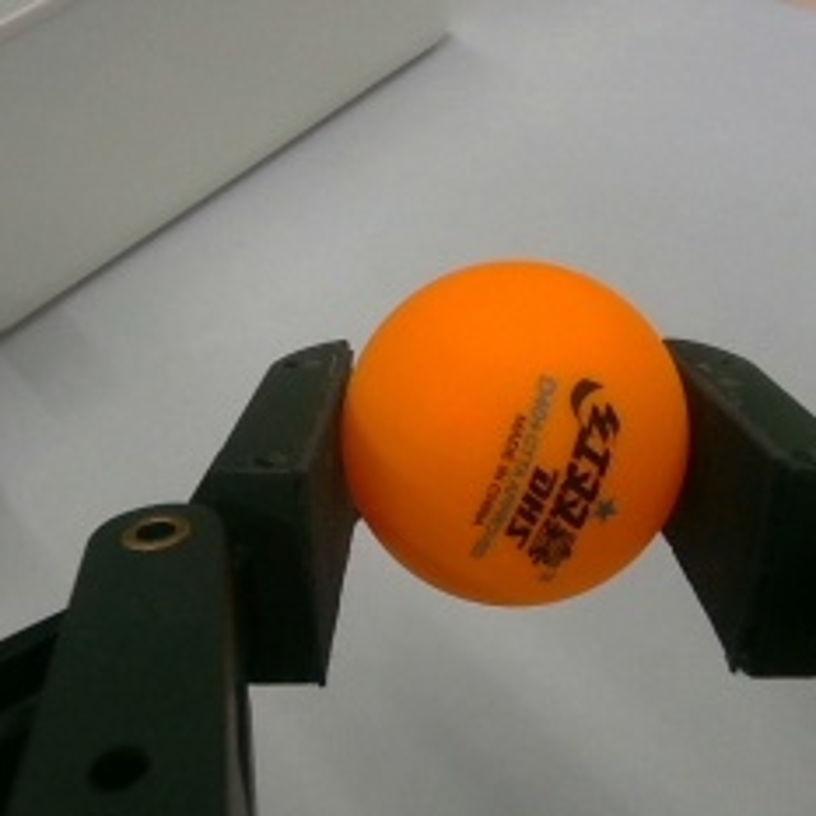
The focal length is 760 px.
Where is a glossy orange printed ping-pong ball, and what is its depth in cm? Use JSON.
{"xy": [516, 422], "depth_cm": 8.1}
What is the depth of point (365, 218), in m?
0.30
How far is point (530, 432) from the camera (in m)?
0.08
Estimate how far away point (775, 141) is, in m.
0.28
